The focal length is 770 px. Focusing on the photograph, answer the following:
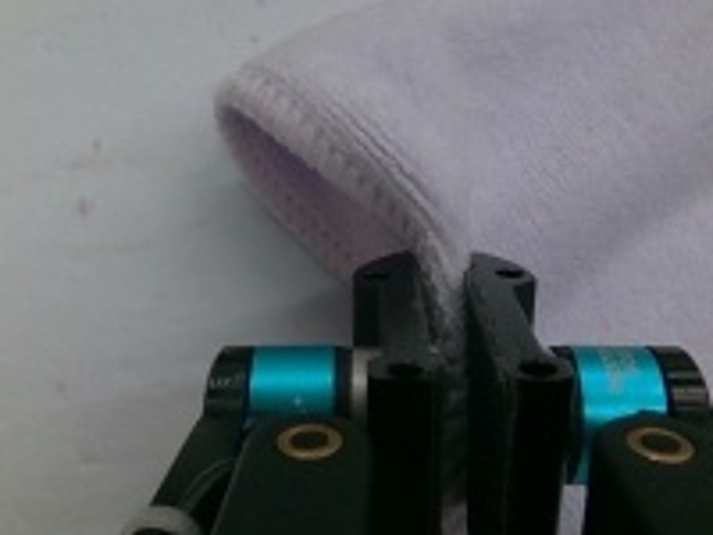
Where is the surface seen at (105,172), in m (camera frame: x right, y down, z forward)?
(-0.040, -0.015, 0.122)

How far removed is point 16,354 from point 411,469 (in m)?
0.060

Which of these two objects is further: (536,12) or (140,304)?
(536,12)

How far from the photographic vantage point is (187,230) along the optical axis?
0.389 feet

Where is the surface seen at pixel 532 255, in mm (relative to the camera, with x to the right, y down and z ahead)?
(24, -2, 105)

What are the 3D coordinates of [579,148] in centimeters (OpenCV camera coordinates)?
(3.4, -1.8, 11.9)

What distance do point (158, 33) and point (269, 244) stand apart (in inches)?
2.11

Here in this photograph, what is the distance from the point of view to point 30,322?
4.23 inches

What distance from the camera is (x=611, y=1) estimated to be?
0.145m

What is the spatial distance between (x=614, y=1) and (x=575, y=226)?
6.0cm

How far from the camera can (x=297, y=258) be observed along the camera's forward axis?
0.342 ft

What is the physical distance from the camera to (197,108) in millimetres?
131

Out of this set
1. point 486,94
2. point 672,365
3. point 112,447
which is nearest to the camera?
point 672,365

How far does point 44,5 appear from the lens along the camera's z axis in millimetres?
139

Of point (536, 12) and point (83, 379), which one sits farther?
point (536, 12)

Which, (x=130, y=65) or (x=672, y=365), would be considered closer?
(x=672, y=365)

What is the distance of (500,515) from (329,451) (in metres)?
0.020

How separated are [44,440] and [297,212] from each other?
44mm

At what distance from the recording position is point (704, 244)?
0.372 ft

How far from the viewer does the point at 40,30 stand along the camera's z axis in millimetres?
135

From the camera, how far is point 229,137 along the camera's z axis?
0.381 feet

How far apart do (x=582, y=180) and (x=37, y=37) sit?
95 millimetres

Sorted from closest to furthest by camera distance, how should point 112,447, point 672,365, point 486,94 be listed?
point 672,365 < point 112,447 < point 486,94
